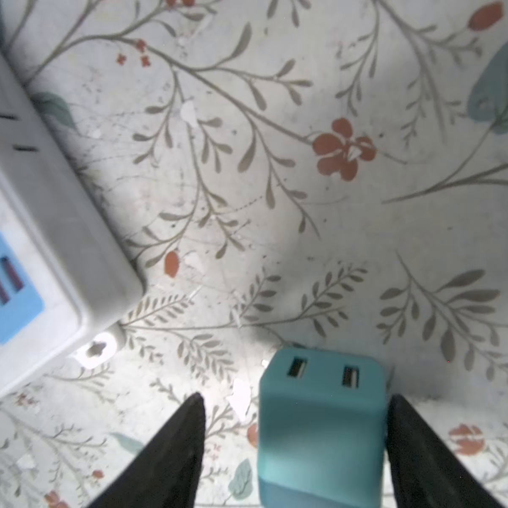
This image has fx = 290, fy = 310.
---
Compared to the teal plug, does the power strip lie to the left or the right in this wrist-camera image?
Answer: left
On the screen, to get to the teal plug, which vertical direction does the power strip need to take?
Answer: down
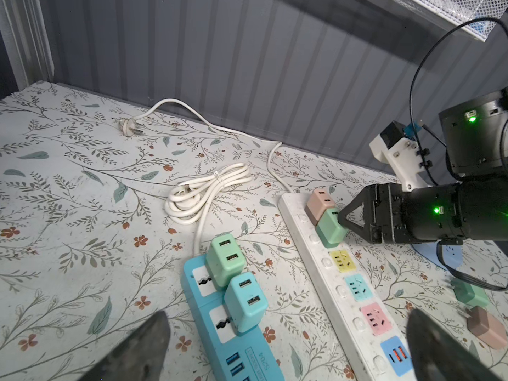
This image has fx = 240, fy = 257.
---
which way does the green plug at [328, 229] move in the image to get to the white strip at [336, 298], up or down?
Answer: down
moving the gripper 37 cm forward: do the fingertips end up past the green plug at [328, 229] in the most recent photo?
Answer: yes
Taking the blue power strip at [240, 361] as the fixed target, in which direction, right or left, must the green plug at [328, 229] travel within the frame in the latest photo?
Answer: left
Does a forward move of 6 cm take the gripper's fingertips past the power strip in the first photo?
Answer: yes
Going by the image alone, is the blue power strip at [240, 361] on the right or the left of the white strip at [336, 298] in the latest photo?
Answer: left
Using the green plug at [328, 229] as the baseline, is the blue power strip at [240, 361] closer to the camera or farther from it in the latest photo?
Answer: closer
